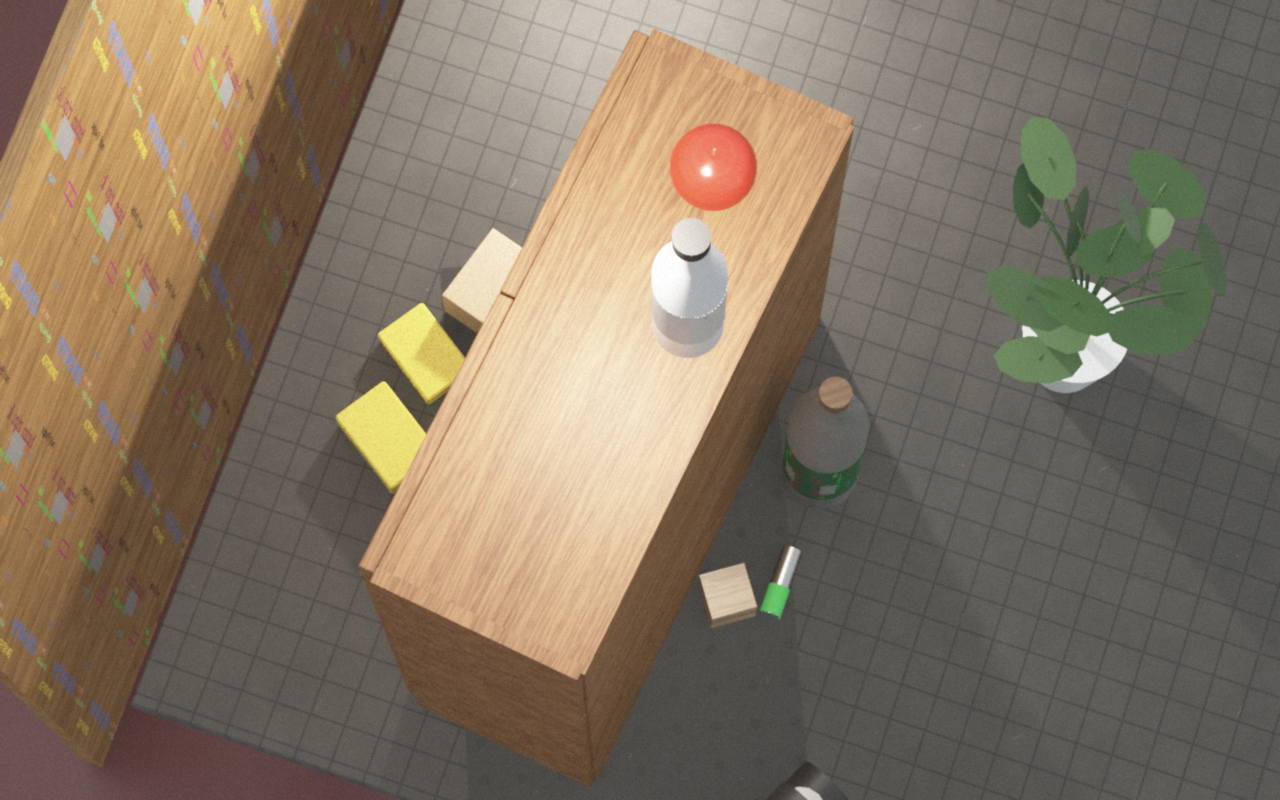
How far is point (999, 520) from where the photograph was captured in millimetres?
3264

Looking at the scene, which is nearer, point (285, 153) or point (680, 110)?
point (680, 110)

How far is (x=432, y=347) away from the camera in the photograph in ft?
10.779

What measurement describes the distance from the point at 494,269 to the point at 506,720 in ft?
1.606

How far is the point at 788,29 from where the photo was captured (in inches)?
133.92

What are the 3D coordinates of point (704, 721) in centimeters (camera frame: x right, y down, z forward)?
(6.3, 31.5, 321.0)

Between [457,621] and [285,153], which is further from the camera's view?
[285,153]

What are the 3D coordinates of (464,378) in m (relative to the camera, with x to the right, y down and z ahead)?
(-0.145, -0.018, 2.705)

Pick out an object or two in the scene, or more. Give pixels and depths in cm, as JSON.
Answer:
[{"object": "bottle", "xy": [824, 445], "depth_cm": 306.6}, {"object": "sponge", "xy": [423, 353], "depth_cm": 328.4}]

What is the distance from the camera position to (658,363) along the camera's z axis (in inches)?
106.63

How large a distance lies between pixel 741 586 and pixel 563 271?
575 millimetres

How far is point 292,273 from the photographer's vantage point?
3.976 metres

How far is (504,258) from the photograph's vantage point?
3.276 meters

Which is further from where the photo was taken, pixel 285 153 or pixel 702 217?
pixel 285 153

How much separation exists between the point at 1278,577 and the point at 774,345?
24.80 inches

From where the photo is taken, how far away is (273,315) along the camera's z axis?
394.7 cm

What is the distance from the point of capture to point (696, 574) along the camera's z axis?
10.643ft

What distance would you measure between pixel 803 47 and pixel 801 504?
0.487 m
